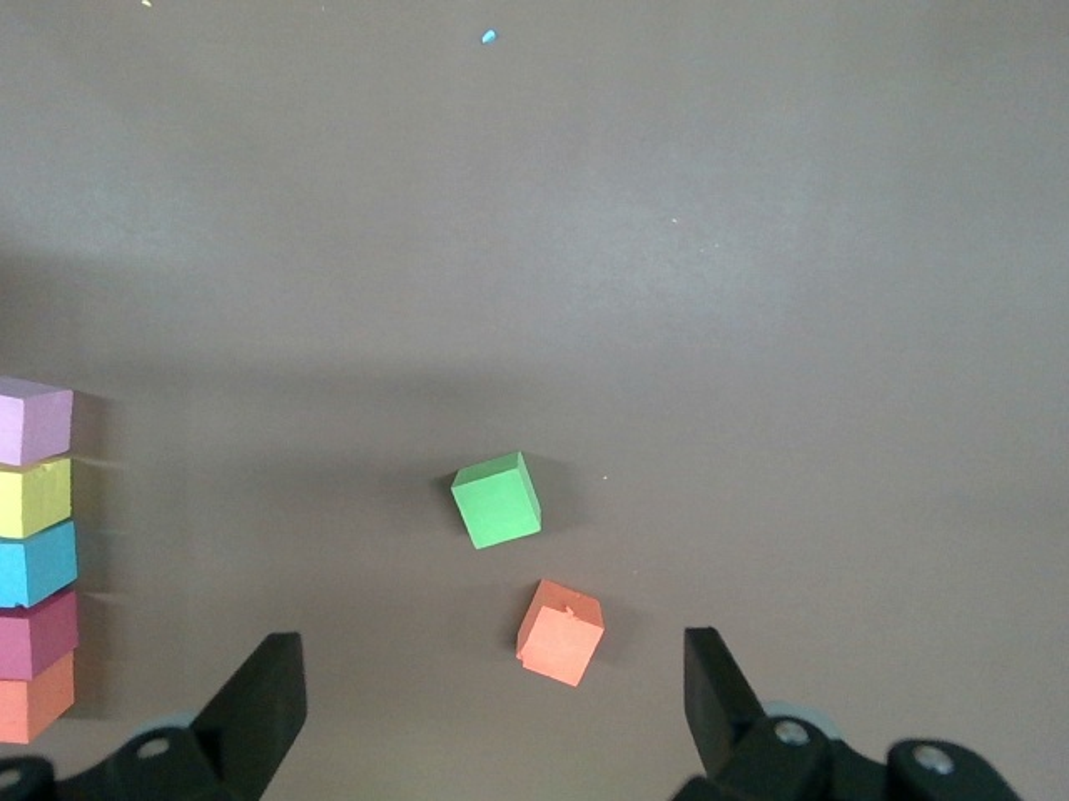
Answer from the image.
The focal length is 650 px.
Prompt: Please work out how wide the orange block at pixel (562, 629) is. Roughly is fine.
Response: That'd be about 7 centimetres.

